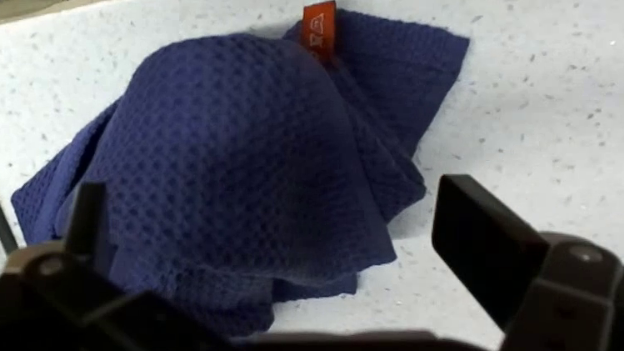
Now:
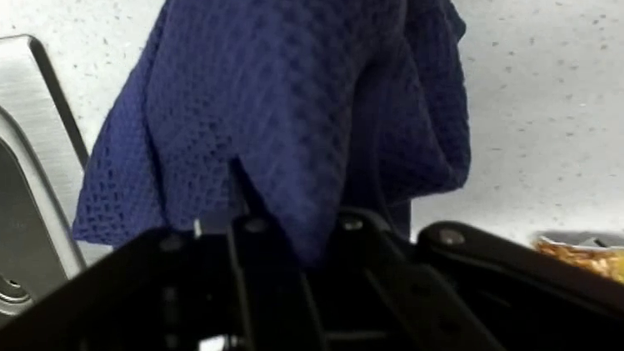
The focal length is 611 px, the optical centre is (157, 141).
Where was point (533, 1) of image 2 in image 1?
[520, 93]
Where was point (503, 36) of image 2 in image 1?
[491, 131]
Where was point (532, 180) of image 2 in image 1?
hidden
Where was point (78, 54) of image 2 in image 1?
[13, 151]
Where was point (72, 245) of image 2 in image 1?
out of view
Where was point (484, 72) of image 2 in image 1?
[470, 170]
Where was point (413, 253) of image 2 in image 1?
on the gripper
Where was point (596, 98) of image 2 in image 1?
[596, 200]
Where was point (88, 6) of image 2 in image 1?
[24, 97]
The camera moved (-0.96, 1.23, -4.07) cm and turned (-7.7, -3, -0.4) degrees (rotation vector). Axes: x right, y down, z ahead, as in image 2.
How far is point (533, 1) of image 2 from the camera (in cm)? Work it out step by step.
Match in image 1: (520, 93)
Lens distortion: small
Without the rotation = (520, 93) rotated by (7.7, 3, 0.4) degrees = (573, 9)
Shift in x = 573 - 533 = 40 px
Pixels from centre = 573 - 157 = 416 px
Depth = (focal length · move right - pixels from centre · move ahead) / shift = (611 · (-0.96) - 416 · (-4.07)) / 40 = (-586.56 - (-1693.12)) / 40 = 1106.56 / 40 = 27.7 cm
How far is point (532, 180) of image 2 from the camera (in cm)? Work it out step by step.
Match in image 1: hidden, so can't triangulate
Depth ≈ 31.7 cm
